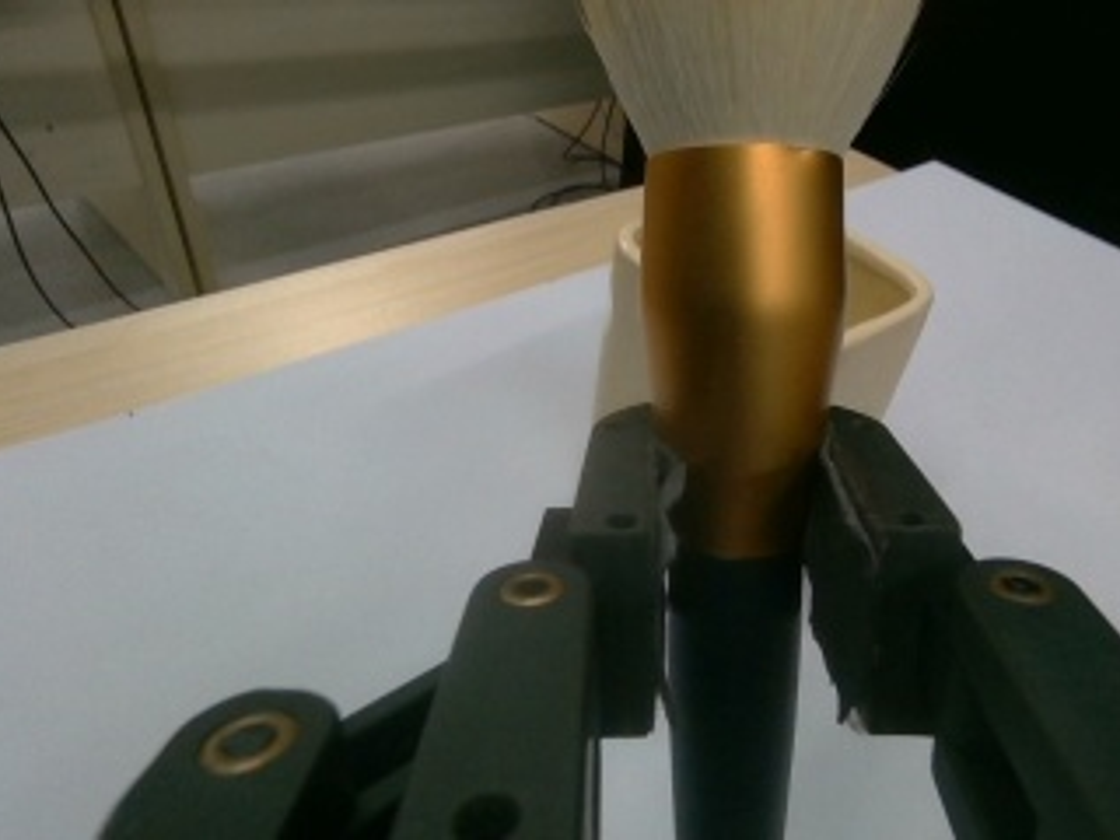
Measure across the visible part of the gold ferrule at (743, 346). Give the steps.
Real size ≈ 4.3 cm
Endpoints: (743, 145), (743, 558)
Size in pixels = 558 - 145 = 413 px
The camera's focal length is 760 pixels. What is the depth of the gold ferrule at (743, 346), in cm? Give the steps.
Depth = focal length * real size / size in pixels = 760 * 4.3 / 413 = 7.9 cm
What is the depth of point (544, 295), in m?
0.39
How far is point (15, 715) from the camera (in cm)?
20.4
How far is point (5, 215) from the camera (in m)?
1.07
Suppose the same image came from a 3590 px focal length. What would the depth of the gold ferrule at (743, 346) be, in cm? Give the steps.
Depth = focal length * real size / size in pixels = 3590 * 4.3 / 413 = 37.4 cm
